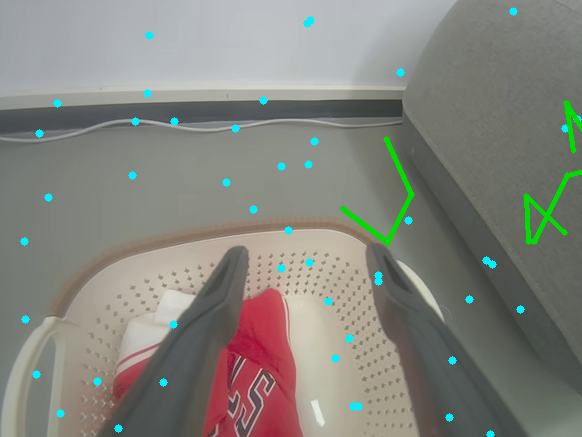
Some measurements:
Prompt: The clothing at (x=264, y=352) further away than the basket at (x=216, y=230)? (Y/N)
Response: Y.

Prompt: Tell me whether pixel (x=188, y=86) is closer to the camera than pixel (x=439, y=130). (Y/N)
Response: N.

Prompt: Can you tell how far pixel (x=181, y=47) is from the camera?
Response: Measured from the camera, pixel (x=181, y=47) is 524 mm away.

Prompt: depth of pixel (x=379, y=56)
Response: The z-distance from the camera to pixel (x=379, y=56) is 611 mm.

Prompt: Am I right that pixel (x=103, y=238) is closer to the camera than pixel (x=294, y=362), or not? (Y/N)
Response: N.

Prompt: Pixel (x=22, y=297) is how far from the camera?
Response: In this image, the depth of pixel (x=22, y=297) is roughly 392 mm.

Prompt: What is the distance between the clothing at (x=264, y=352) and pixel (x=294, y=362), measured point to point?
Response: A string stretched from the clothing at (x=264, y=352) to pixel (x=294, y=362) would measure 38 mm.

